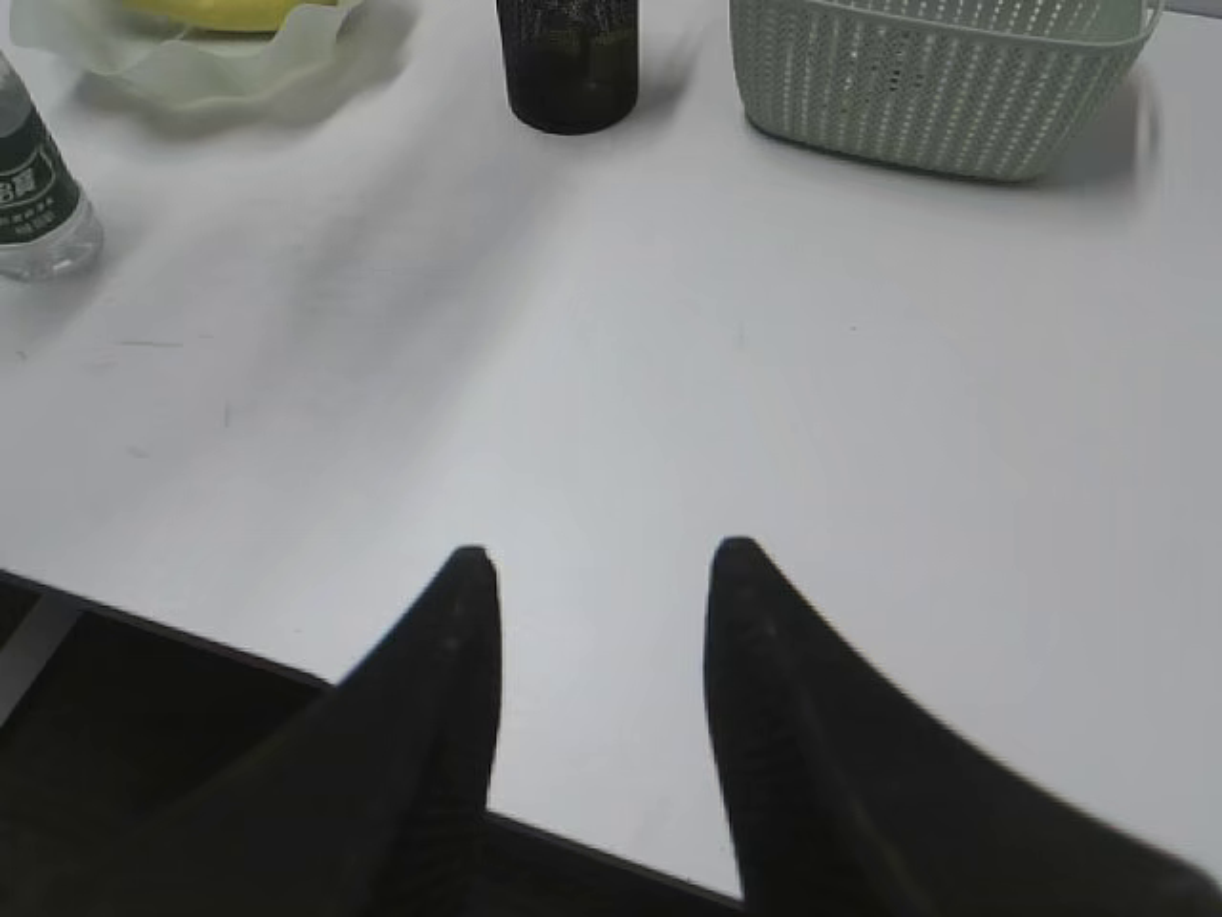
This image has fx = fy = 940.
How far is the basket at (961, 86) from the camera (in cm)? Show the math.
True size ≈ 17.7 cm
Edge pixels: (739, 90), (1112, 90)
Apparent size = 1112 - 739 = 373 px
Distance = focal length × true size / apparent size = 940 × 17.7 / 373 = 44.6 cm
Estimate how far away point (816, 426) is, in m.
0.404
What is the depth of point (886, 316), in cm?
44.0
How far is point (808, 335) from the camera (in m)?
0.434
